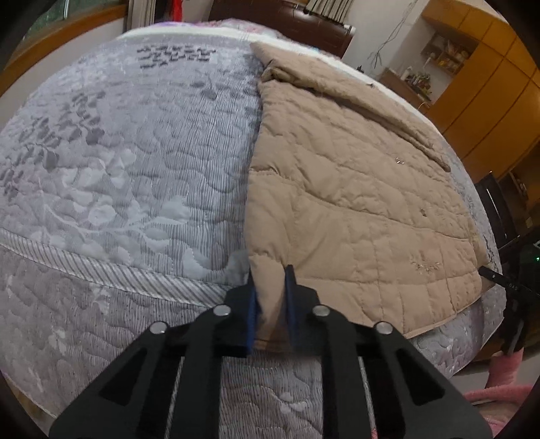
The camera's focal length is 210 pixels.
Tell me if point 324,178 is farther away than the grey patterned bedspread located at 128,188. Answer yes or no. Answer: yes
The tan quilted coat located at 351,188 is how far from the camera? Reply in plain English. Answer: In this image, the depth of the tan quilted coat located at 351,188 is roughly 0.180 m.
Report the depth value at point 144,238. Reply in plain English. Answer: From where the picture was taken, point 144,238 is about 0.120 m away.
Camera-to-point 99,223 range? Reply in plain English. Answer: The range from the camera to point 99,223 is 0.114 m.
Using depth, how far is point 144,238 from the grey patterned bedspread located at 128,188? Reply in plain English. Answer: Straight-line distance, point 144,238 to the grey patterned bedspread located at 128,188: 0.047 m.
How far into the scene is point 163,341, counting from the camera? Reply in plain English. Answer: From where the picture was taken, point 163,341 is about 0.058 m away.
